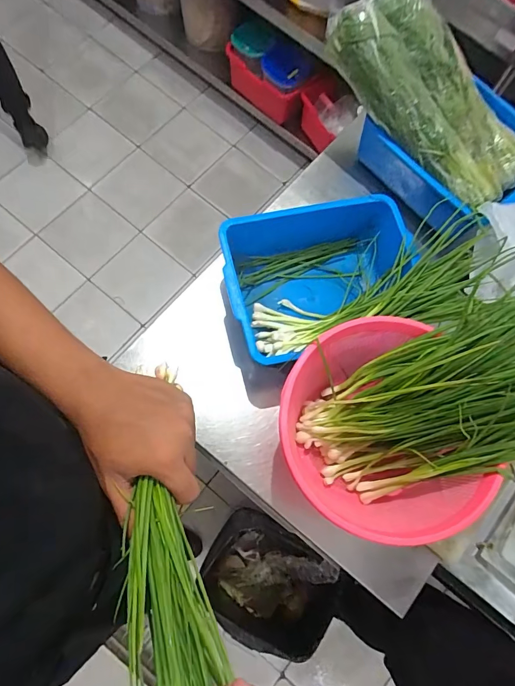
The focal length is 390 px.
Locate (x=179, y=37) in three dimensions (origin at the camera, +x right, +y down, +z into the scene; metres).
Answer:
(-0.354, -1.351, 1.915)

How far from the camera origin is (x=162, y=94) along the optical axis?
2.01 metres

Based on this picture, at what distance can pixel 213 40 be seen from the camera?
1.84m

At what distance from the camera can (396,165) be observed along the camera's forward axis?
0.74 meters

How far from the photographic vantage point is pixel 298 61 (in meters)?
1.55

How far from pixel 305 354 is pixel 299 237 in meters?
0.27

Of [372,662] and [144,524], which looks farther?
[372,662]

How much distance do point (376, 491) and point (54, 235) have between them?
5.499ft

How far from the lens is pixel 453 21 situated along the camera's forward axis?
1093 millimetres

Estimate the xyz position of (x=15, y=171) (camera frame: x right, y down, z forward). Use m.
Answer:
(-1.080, -0.742, 1.805)

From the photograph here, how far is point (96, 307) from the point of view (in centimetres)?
163.4

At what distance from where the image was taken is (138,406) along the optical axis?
0.34m

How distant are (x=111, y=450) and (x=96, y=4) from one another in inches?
98.21

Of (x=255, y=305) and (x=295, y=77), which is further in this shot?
(x=295, y=77)

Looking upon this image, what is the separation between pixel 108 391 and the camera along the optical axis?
33.5cm

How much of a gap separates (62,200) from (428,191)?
155.9 cm

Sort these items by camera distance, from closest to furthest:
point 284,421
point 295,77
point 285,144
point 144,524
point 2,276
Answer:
point 144,524 < point 2,276 < point 284,421 < point 295,77 < point 285,144

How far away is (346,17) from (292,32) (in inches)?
38.66

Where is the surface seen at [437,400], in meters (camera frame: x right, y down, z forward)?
(0.233, 0.080, 0.502)

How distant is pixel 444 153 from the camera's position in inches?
26.97

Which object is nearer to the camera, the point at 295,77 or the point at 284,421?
the point at 284,421

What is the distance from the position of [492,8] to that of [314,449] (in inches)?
46.55

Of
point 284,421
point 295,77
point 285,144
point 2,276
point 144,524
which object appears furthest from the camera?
point 285,144
